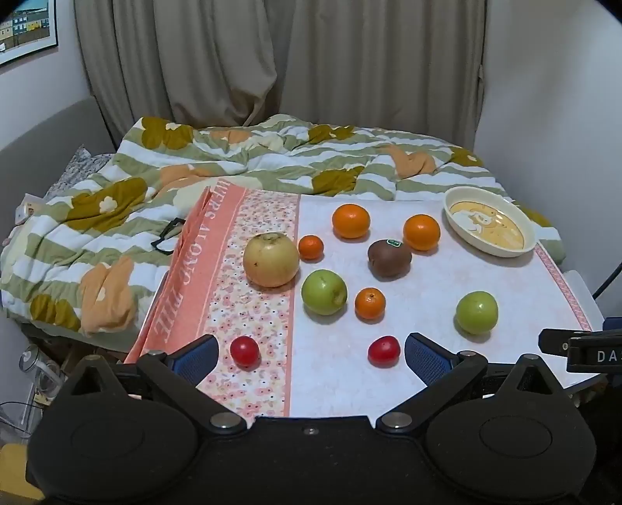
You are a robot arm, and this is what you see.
**Question:** How much larger is the depth of point 416,89 than that of point 318,203?
**Answer:** 75.7 centimetres

**Question:** What is the depth separation between point 525,131 and point 210,106, the farther of the two?
**Answer:** 35.1 centimetres

**Question:** Would you say point 390,417 sits under 3 centimetres away from the camera?
**Answer:** no

**Question:** Compute the depth of point 195,397 in camera coordinates.
**Answer:** 6.8 centimetres

